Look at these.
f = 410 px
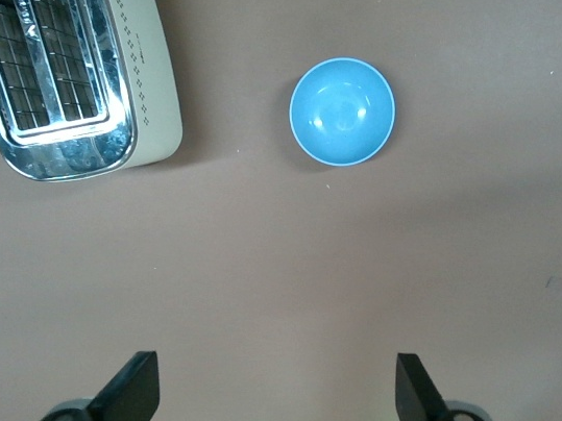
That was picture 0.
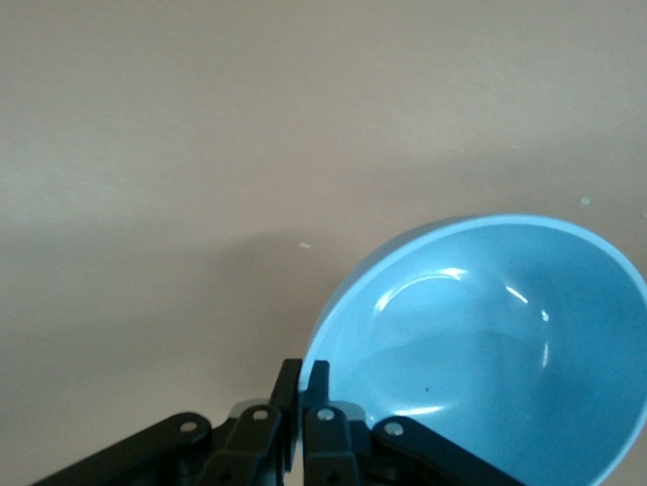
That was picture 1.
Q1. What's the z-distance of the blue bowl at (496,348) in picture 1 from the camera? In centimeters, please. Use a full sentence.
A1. The distance from the camera to the blue bowl at (496,348) in picture 1 is 18.1 cm.

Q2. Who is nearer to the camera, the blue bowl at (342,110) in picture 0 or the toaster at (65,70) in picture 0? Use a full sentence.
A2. Of the blue bowl at (342,110) in picture 0 and the toaster at (65,70) in picture 0, the camera is closer to the toaster.

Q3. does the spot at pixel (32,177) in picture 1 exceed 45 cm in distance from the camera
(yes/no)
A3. No

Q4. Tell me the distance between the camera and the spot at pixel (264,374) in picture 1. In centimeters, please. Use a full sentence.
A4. Measured from the camera, the spot at pixel (264,374) in picture 1 is 33.1 cm away.

